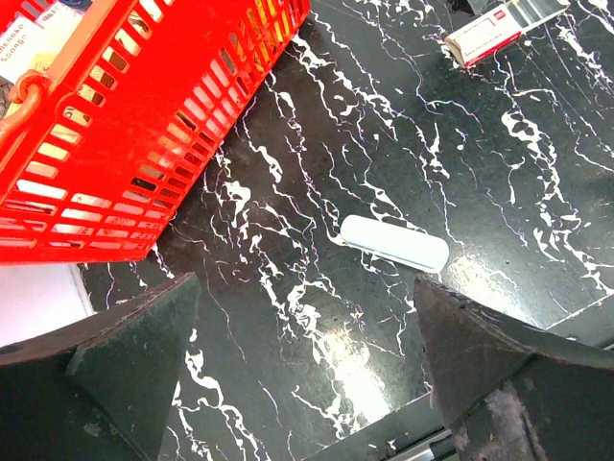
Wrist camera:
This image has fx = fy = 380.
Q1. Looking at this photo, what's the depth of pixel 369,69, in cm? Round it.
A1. around 44 centimetres

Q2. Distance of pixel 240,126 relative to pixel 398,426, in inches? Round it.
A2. around 15 inches

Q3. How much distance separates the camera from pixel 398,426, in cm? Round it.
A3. around 38 centimetres

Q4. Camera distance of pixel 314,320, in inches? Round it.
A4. around 16 inches

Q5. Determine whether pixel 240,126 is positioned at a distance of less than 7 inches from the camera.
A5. no

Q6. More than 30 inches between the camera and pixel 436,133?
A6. no

